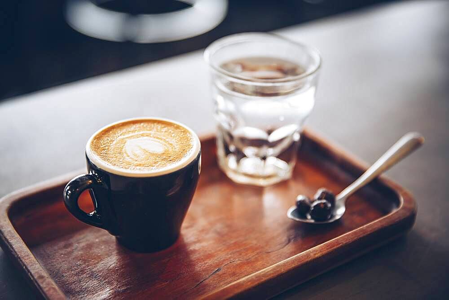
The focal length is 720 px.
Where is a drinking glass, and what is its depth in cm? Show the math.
Location: (261, 107)
Opposite edges: (257, 185), (265, 34)
Size in pixels = sqrt((265 - 257)**2 + (185 - 34)**2) = 151 px
Physical size ~ 10.2 cm
Depth = focal length * physical size / size in pixels = 720 * 10.2 / 151 = 48.6 cm
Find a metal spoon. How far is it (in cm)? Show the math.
Location: (366, 177)
Opposite edges: (299, 221), (421, 136)
Size in pixels = sqrt((421 - 299)**2 + (221 - 136)**2) = 149 px
Physical size ~ 9.7 cm
Depth = focal length * physical size / size in pixels = 720 * 9.7 / 149 = 46.9 cm
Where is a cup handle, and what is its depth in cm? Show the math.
Location: (74, 196)
Opposite edges: (75, 177), (92, 225)
Size in pixels = sqrt((92 - 75)**2 + (225 - 177)**2) = 51 px
Physical size ~ 2.7 cm
Depth = focal length * physical size / size in pixels = 720 * 2.7 / 51 = 38.1 cm
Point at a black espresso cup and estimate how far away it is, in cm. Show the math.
Location: (137, 196)
Opposite edges: (66, 205), (195, 188)
Size in pixels = sqrt((195 - 66)**2 + (205 - 188)**2) = 130 px
Physical size ~ 7.2 cm
Depth = focal length * physical size / size in pixels = 720 * 7.2 / 130 = 39.9 cm
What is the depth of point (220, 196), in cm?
46.7
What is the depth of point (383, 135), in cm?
54.8
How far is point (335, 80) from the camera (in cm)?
63.4
